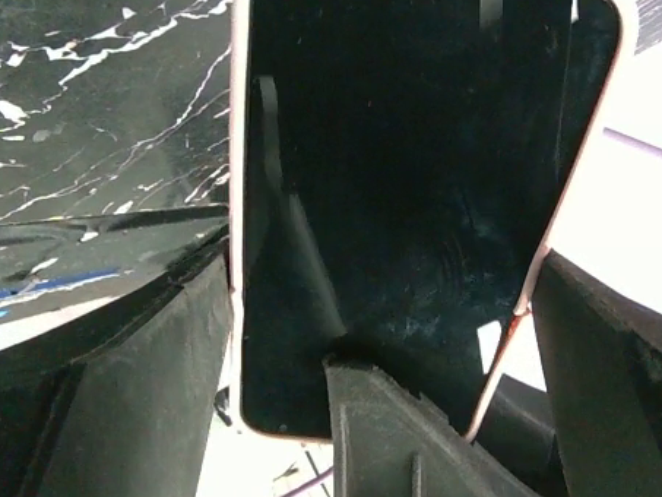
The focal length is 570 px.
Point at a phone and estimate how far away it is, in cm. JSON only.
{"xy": [421, 72], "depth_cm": 11.2}
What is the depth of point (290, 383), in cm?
15.7
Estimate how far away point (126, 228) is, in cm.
32.2
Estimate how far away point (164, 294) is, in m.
0.103
